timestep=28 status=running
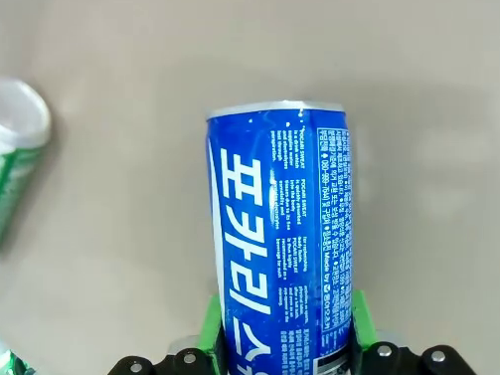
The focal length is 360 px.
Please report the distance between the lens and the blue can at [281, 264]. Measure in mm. 100
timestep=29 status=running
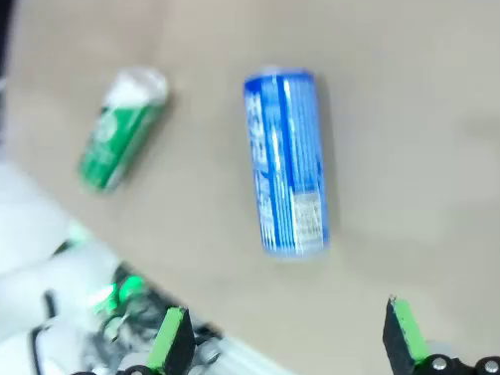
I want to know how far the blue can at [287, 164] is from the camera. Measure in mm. 237
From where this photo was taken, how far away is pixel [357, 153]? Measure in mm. 260
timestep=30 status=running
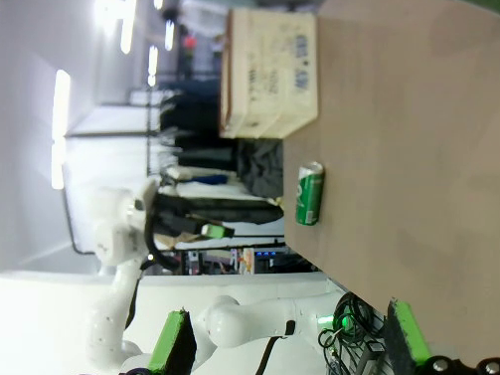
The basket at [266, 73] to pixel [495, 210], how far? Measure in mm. 604
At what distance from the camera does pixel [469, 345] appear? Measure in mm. 286
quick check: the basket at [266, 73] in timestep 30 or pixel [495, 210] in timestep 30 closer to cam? pixel [495, 210] in timestep 30
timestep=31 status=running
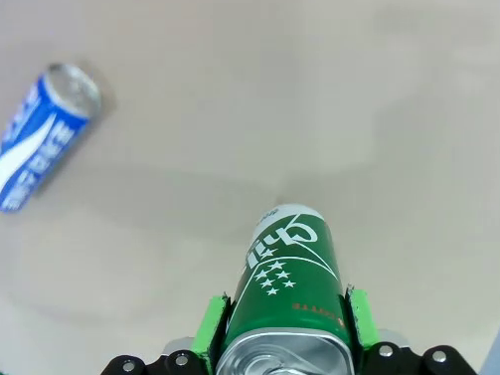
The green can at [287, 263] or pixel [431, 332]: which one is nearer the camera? green can at [287, 263]
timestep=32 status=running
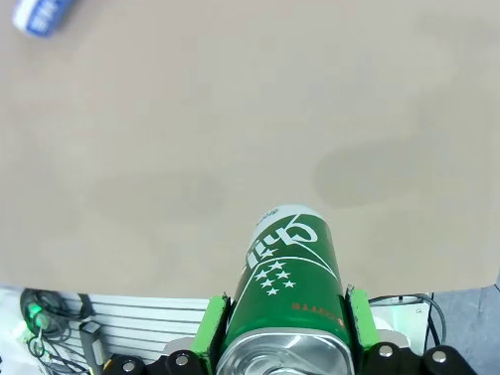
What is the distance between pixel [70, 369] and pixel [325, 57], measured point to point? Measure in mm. 880
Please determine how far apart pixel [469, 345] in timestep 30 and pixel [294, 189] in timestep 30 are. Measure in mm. 770
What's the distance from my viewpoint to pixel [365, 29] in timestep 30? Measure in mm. 537
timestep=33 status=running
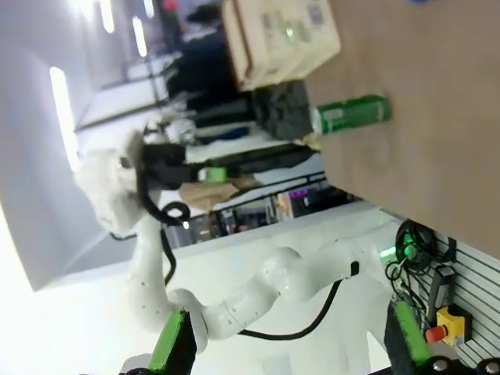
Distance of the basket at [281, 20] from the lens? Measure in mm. 697
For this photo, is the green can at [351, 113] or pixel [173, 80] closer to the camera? green can at [351, 113]
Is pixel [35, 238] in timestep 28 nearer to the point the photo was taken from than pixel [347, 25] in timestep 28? no
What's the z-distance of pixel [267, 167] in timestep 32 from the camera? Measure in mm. 335
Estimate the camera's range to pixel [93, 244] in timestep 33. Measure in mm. 2481
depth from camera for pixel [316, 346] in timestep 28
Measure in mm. 103
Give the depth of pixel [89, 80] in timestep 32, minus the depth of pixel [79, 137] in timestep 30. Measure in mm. -1910
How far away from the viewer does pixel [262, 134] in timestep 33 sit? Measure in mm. 2068
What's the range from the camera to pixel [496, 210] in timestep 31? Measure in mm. 229
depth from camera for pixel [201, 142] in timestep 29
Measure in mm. 334
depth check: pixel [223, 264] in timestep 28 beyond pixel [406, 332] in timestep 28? no
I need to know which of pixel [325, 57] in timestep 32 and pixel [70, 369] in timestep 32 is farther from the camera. pixel [70, 369] in timestep 32
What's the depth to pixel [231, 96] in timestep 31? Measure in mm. 243
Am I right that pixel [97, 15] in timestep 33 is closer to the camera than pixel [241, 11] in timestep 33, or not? no
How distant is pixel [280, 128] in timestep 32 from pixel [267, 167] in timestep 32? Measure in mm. 38
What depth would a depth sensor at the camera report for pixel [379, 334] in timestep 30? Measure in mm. 727
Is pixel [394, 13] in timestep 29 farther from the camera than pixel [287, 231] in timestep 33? no
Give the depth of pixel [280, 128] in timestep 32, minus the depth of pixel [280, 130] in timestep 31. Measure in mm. 76
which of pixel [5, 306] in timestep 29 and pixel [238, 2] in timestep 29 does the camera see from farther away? pixel [5, 306] in timestep 29
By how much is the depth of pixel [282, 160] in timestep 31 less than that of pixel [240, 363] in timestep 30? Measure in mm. 1676
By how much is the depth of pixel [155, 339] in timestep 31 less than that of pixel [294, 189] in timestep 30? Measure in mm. 699
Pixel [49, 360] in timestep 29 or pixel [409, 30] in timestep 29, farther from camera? pixel [49, 360] in timestep 29
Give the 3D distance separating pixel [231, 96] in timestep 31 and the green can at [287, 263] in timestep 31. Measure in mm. 143
